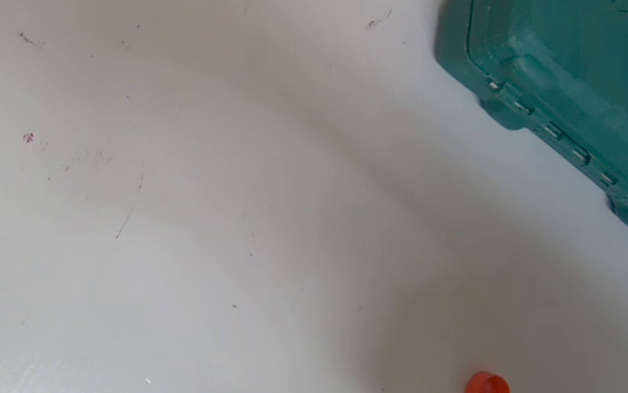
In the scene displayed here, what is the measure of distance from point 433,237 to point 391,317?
0.165ft

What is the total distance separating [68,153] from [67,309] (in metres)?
0.068

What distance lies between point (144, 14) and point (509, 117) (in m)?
0.216

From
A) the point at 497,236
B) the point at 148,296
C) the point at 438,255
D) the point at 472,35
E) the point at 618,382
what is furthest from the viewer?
the point at 618,382

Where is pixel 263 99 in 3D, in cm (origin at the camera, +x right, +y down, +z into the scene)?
(-2.8, -4.7, 26.6)

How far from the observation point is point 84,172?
0.715 feet

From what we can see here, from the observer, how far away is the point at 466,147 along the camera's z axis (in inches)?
13.29

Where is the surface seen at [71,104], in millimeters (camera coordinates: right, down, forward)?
(-110, -40, 214)

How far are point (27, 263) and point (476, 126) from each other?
0.871 ft

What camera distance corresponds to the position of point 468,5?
0.998ft

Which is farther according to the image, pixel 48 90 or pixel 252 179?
pixel 252 179

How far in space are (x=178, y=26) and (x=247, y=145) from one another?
0.066 meters

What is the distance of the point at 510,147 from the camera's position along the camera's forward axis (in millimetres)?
355

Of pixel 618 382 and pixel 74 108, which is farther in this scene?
pixel 618 382

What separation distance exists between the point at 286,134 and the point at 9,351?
16.8 centimetres

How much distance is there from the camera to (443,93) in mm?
328

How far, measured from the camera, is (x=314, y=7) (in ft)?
0.920

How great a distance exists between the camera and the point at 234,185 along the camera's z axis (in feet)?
0.848

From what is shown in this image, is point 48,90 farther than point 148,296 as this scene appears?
No

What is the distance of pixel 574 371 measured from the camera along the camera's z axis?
0.389 m

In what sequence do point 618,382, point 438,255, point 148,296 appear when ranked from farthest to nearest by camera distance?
point 618,382, point 438,255, point 148,296

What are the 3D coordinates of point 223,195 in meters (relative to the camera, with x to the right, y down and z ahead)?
(-0.046, 0.000, 0.256)

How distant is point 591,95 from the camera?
30.5 centimetres
